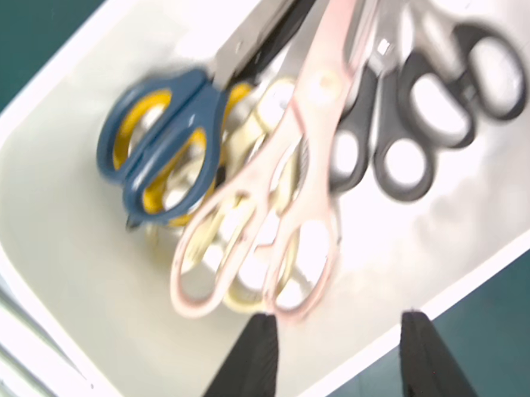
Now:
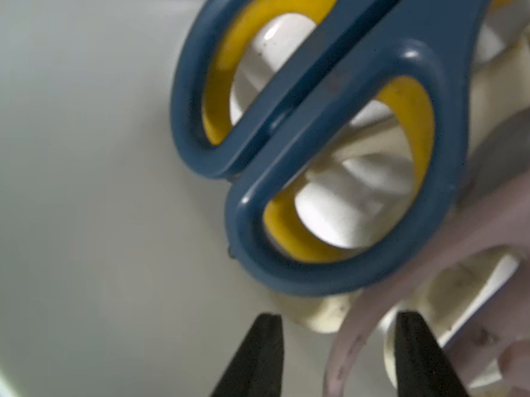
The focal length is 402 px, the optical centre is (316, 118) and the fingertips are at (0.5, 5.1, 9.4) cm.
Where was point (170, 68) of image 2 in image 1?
[96, 134]
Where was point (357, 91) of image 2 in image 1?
[179, 136]
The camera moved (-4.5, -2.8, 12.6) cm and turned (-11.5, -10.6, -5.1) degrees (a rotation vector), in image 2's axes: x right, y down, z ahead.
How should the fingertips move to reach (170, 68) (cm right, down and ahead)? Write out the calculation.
In image 1: (96, 134)
Lens distortion: small, but non-square pixels can throw off triangulation
Estimated depth ≈ 9.2 cm
Right of the camera = (x − centre x) × depth / focal length = (170 − 316) × 9.2 / 402 = -3.3 cm
Down from the camera = (y − centre y) × depth / focal length = (68 − 118) × 9.2 / 402 = -1.1 cm
Offset = (right, down, depth) − fingertips = (-3.3, -1.1, 9.2) − (0.5, 5.1, 9.4) = (-3.8, -6.2, -0.2) cm
If I closed now, would that point be between the fingertips? no
